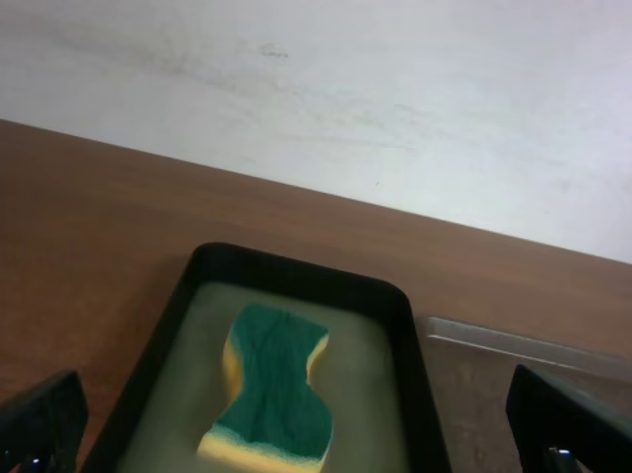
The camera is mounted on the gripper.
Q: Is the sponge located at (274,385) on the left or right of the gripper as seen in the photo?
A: Left
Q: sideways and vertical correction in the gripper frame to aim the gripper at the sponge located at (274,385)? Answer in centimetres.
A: 1.5 centimetres to the left, 12.9 centimetres down
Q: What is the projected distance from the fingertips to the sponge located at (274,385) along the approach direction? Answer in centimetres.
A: 13.1 centimetres
